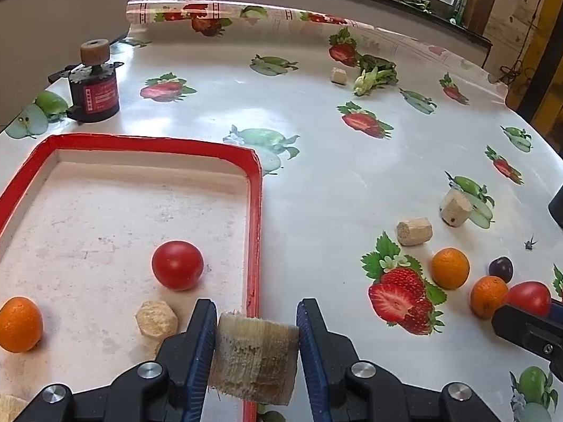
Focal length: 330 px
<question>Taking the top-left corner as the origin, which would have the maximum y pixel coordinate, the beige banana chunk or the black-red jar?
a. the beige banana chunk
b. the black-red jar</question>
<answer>a.</answer>
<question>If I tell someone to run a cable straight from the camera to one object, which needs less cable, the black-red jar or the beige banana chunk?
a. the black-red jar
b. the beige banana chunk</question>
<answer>b.</answer>
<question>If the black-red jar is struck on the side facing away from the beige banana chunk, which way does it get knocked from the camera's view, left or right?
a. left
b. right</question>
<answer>b.</answer>
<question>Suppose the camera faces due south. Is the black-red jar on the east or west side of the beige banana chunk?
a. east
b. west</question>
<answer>a.</answer>
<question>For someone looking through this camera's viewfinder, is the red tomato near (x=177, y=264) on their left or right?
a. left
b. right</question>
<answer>a.</answer>
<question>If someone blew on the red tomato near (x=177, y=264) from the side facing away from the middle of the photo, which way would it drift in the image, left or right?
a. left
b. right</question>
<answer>b.</answer>
